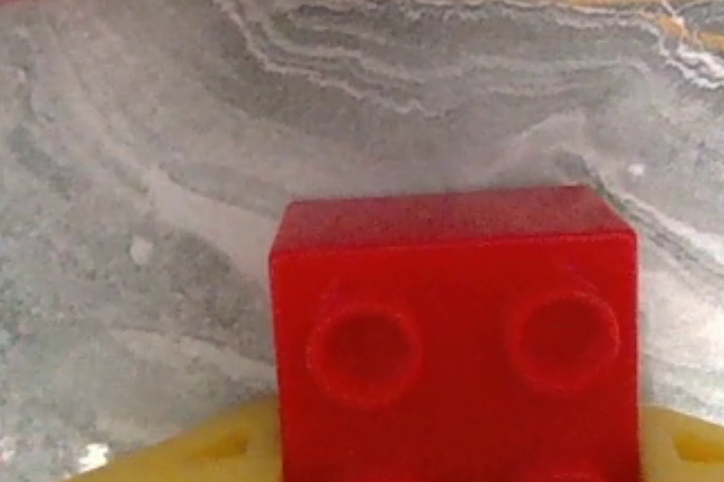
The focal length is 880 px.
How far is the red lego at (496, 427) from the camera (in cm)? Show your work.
True size ≈ 3.0 cm
Edge pixels: (282, 433), (634, 424)
Apparent size = sqrt((634 - 282)^2 + (433 - 424)^2) = 352 px
Distance from the camera = focal length * true size / apparent size = 880 * 3.0 / 352 = 7.5 cm
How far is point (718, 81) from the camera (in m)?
0.097
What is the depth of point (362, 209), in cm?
8.7
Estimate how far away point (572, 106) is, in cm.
9.5
